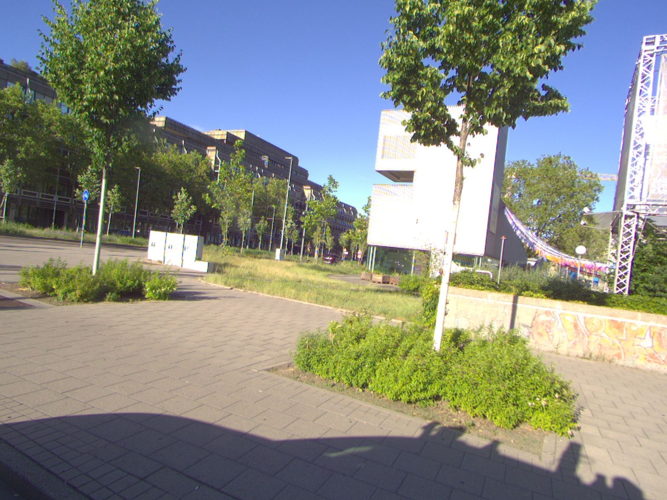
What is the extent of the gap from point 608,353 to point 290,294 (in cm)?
711

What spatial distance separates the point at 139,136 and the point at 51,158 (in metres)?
59.1

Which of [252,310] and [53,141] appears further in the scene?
[53,141]

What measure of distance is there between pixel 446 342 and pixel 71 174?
65.9 m

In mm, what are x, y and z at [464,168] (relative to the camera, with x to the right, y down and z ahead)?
(1604, -956, 5279)

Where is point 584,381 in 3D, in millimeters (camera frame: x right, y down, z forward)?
(3521, 1778, 6023)

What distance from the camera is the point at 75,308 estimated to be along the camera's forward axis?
22.7 feet

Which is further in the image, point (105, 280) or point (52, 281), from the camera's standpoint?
point (105, 280)

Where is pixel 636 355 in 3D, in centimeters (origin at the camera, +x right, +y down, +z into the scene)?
(521, 176, 738)

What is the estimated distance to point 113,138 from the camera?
28.5 ft

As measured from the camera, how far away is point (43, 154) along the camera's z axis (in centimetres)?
4940

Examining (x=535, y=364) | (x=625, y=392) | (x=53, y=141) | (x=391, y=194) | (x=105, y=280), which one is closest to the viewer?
(x=535, y=364)

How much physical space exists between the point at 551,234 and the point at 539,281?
6076 centimetres

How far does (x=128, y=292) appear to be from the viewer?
8473 mm

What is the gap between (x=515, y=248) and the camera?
156 ft

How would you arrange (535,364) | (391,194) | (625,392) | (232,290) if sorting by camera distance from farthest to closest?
(391,194), (232,290), (625,392), (535,364)

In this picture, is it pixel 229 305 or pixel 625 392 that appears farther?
pixel 229 305

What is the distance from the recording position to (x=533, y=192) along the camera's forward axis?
219ft

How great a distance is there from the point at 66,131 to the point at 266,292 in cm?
5379

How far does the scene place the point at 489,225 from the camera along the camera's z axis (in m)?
32.0

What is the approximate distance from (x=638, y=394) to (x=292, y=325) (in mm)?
5143

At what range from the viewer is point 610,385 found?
233 inches

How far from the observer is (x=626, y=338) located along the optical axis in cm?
746
